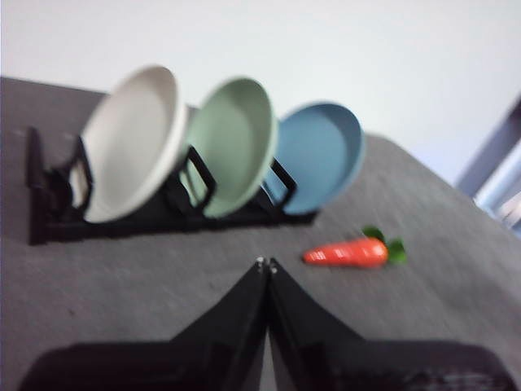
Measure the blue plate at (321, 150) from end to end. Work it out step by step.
Real span ~ 14.5 cm
Edge pixels: (280, 164), (364, 150)
Span in the image = sqrt((364 - 280)**2 + (164 - 150)**2) = 85 px
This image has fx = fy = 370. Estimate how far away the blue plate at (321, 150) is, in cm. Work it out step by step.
Distance from the camera = focal length * real span / span in the image = 370 * 14.5 / 85 = 63.1 cm
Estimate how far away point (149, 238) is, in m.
0.467
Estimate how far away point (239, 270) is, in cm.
47.5
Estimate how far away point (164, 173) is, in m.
0.393
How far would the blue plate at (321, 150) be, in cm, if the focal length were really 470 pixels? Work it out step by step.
Distance from the camera = focal length * real span / span in the image = 470 * 14.5 / 85 = 80.2 cm
